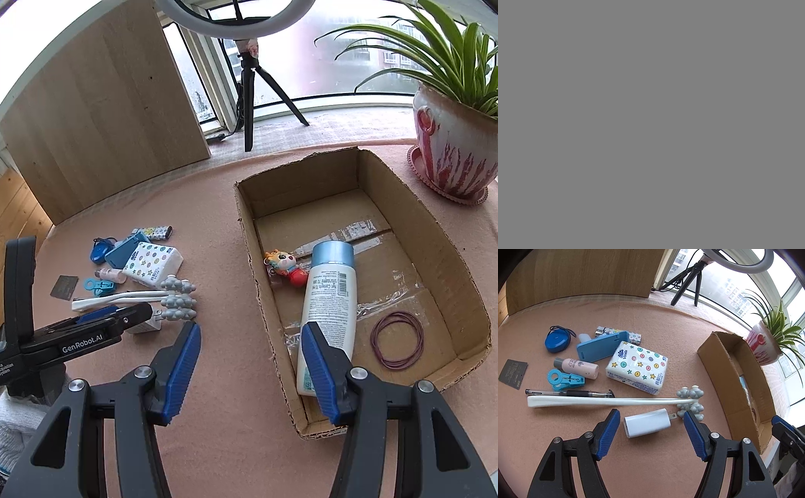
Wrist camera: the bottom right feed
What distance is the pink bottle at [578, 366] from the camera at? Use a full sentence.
The pink bottle at [578, 366] has a depth from the camera of 13.1 centimetres.
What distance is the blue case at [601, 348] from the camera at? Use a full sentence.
The blue case at [601, 348] has a depth from the camera of 15.1 centimetres.
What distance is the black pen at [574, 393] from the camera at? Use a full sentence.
The black pen at [574, 393] has a depth from the camera of 12.3 centimetres.
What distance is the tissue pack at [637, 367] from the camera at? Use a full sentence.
The tissue pack at [637, 367] has a depth from the camera of 14.5 centimetres.
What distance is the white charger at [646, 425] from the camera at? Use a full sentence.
The white charger at [646, 425] has a depth from the camera of 11.3 centimetres.
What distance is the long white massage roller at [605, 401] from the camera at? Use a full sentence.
The long white massage roller at [605, 401] has a depth from the camera of 11.3 centimetres.
